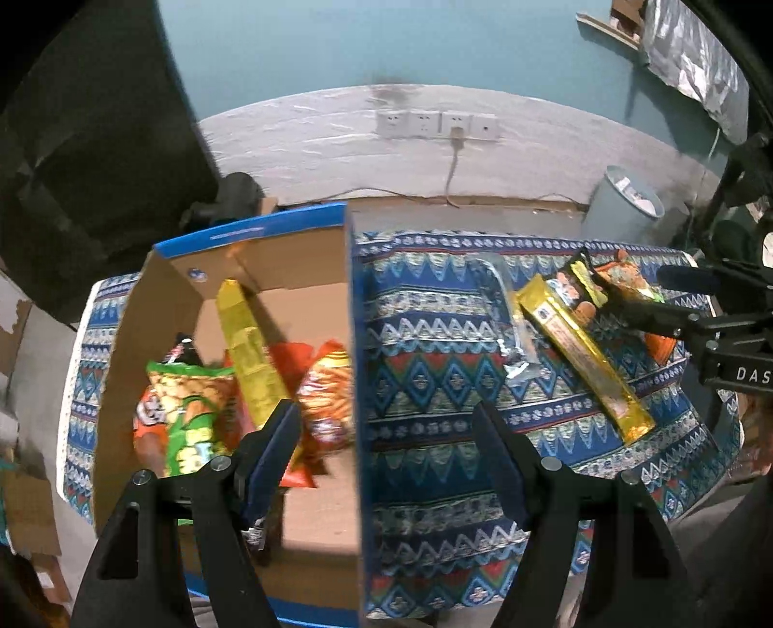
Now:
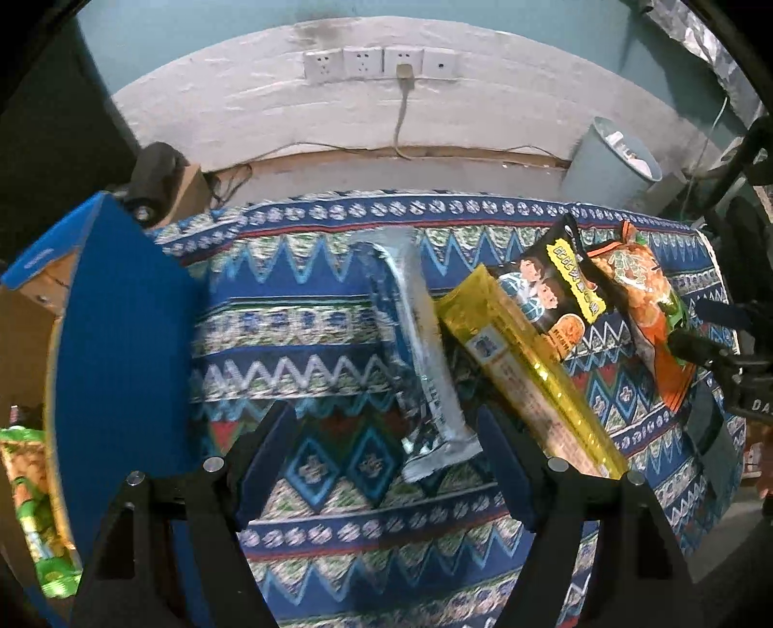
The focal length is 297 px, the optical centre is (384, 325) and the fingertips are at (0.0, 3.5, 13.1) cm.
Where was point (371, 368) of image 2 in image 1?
[483, 328]
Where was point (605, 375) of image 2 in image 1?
[613, 344]
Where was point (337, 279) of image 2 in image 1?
[459, 280]
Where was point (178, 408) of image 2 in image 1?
[359, 352]
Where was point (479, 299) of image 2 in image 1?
[539, 290]
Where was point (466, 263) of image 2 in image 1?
[526, 276]
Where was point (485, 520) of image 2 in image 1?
[551, 424]
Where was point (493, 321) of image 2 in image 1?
[547, 300]
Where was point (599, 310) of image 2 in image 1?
[603, 301]
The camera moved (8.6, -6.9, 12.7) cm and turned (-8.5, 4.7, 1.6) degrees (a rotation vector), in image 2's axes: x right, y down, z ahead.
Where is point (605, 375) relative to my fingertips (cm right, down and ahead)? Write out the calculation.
Match in image 1: (613, 344)
Lens distortion: too large to triangulate
Estimated depth ≈ 19.2 cm
Right of the camera ≈ 18.1 cm
Down from the camera ≈ 4.1 cm
From the fingertips = (right, down, depth) - fingertips = (18.1, 4.1, 19.2) - (0.0, 3.5, 13.1) = (18.1, 0.6, 6.1) cm
Between the fingers? no
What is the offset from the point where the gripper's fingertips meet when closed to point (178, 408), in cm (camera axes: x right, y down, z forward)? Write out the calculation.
Match in image 1: (359, 352)
Lens distortion: too large to triangulate
Estimated depth ≈ 14.4 cm
Right of the camera ≈ -12.5 cm
Down from the camera ≈ 5.0 cm
From the fingertips = (right, down, depth) - fingertips = (-12.5, 5.0, 14.4) - (0.0, 3.5, 13.1) = (-12.5, 1.5, 1.3) cm
Between the fingers? no
